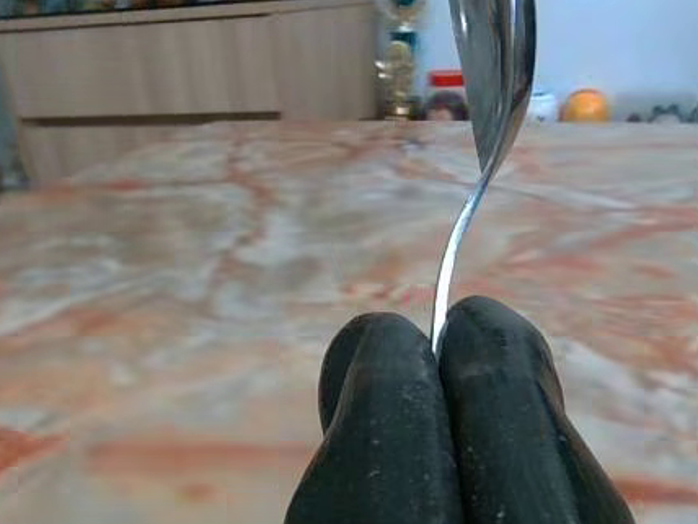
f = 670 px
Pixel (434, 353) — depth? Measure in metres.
Estimated at 0.092 metres.
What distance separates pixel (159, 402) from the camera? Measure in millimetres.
It's about 322 millimetres away.
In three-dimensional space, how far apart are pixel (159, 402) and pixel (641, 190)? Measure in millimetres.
That's roughly 472 millimetres.
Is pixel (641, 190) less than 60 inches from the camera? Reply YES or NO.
YES
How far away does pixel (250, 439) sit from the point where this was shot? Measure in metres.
Around 0.287 metres.
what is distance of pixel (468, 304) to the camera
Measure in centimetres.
It's roughly 9.9 centimetres from the lens.
